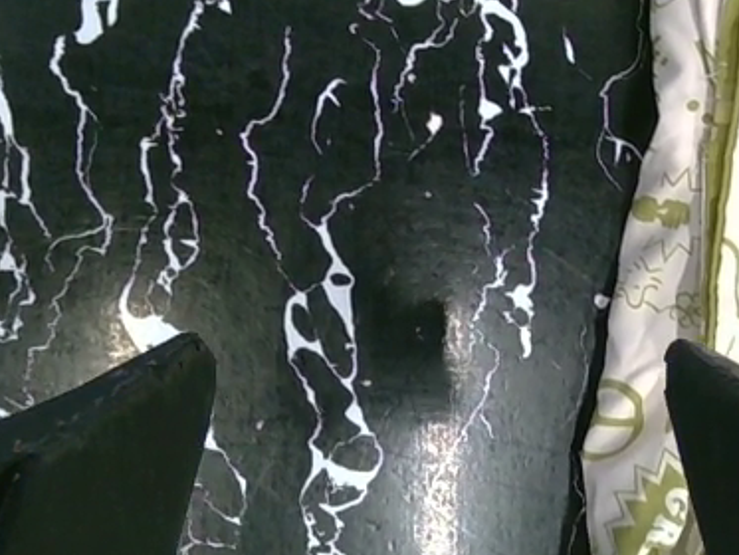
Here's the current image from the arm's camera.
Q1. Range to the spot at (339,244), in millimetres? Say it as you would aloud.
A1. Two hundred seventy-six millimetres

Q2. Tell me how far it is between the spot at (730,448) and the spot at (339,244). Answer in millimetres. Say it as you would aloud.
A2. One hundred seventy-seven millimetres

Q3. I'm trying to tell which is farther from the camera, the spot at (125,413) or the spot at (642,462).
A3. The spot at (642,462)

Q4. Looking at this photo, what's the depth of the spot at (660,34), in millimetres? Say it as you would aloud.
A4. Two hundred sixty-seven millimetres

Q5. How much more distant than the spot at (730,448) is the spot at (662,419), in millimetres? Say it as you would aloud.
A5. One hundred forty-two millimetres

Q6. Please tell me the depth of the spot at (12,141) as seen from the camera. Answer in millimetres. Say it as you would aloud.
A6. Two hundred sixty-eight millimetres

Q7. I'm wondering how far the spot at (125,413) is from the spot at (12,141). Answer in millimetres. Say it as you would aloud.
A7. One hundred eighty-six millimetres

